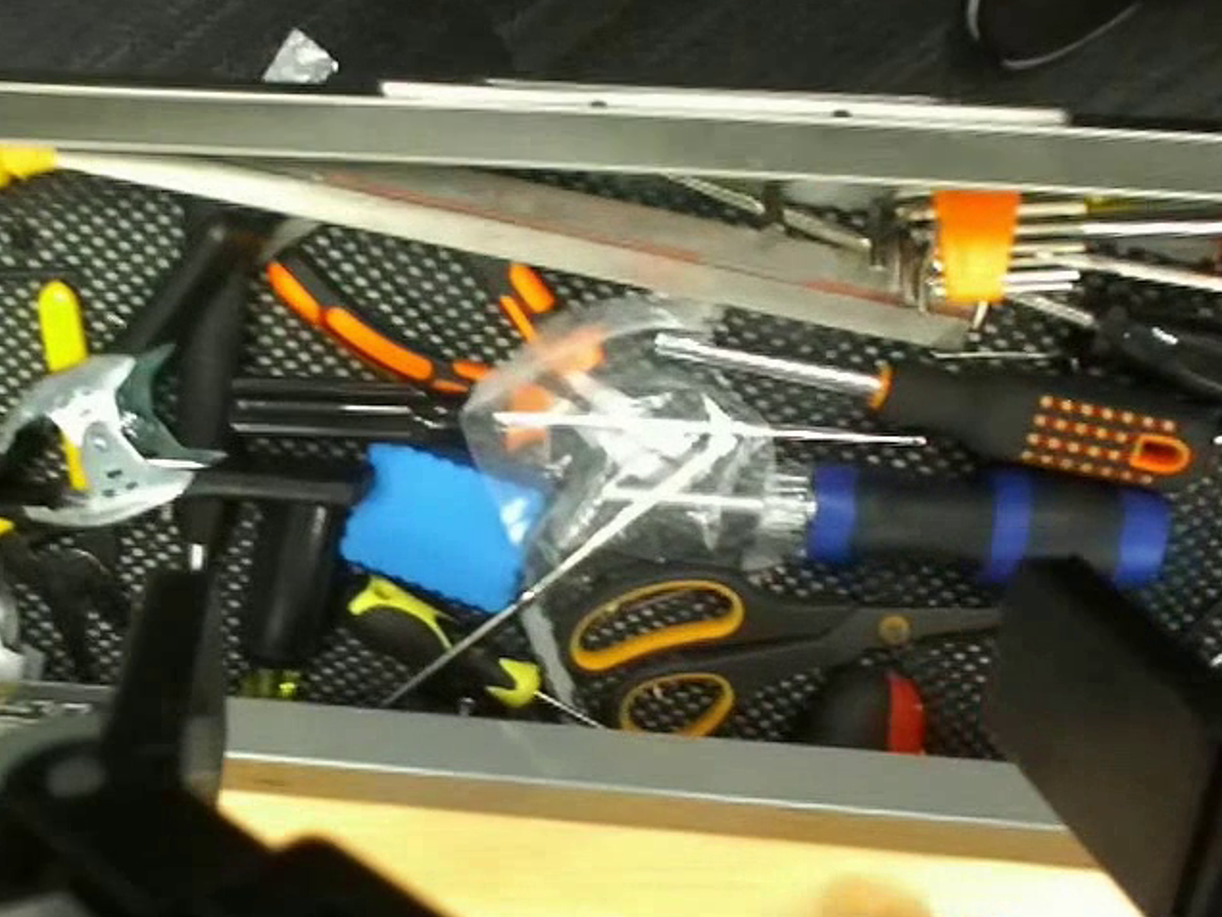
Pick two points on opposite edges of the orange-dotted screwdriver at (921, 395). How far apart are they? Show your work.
Actual size ~ 20.8 cm
Endpoints: (657, 346), (1211, 450)
Size in pixels = sqrt((1211 - 657)**2 + (450 - 346)**2) = 564 px
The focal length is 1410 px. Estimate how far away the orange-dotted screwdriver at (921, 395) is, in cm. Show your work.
Depth = focal length * actual size / size in pixels = 1410 * 20.8 / 564 = 52.0 cm
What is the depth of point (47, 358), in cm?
53.6
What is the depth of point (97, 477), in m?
0.531
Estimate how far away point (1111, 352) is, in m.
0.515
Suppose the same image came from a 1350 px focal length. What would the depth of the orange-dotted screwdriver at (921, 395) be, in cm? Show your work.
Depth = focal length * actual size / size in pixels = 1350 * 20.8 / 564 = 49.8 cm
